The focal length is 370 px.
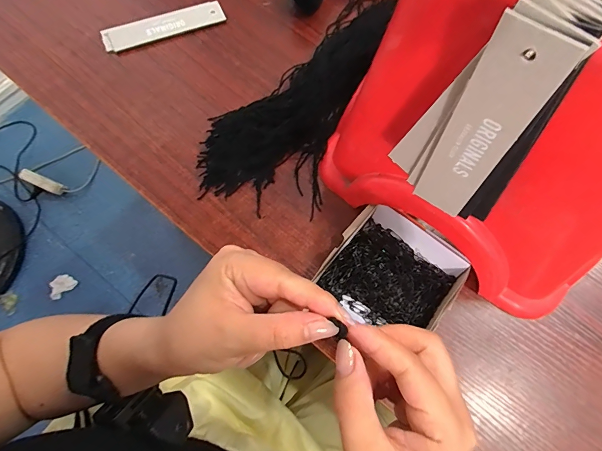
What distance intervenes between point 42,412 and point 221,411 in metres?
0.198

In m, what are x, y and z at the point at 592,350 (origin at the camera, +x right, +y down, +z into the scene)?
(0.253, 0.108, 0.292)

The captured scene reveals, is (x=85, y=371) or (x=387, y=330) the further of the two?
(x=85, y=371)

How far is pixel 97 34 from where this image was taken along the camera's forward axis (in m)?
0.442

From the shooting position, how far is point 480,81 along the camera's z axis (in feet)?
0.492

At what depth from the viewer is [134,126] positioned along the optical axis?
1.306ft

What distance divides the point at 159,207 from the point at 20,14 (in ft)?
1.066

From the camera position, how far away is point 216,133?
1.233 feet

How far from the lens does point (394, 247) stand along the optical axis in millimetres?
329

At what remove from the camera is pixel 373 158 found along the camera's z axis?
0.979ft

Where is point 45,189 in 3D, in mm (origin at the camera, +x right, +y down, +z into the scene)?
(-768, -108, 1195)

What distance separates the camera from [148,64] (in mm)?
427

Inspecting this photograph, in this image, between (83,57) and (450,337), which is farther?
(83,57)

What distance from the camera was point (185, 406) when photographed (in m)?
0.283

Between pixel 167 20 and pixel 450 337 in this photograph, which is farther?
pixel 167 20

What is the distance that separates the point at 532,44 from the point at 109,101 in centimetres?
40.9

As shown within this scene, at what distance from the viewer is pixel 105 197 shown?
1.200 m

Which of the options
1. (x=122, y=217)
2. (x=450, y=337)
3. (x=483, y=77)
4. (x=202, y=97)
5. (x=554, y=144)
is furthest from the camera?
(x=122, y=217)

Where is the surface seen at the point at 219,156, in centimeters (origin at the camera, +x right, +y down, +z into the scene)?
(-7.8, -6.8, 37.0)

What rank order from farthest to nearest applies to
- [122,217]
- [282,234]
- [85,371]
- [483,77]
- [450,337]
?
[122,217], [282,234], [450,337], [85,371], [483,77]

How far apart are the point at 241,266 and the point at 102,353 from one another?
12.2cm

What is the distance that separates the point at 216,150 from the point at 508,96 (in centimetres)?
28.2

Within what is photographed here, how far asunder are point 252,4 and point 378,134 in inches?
11.45
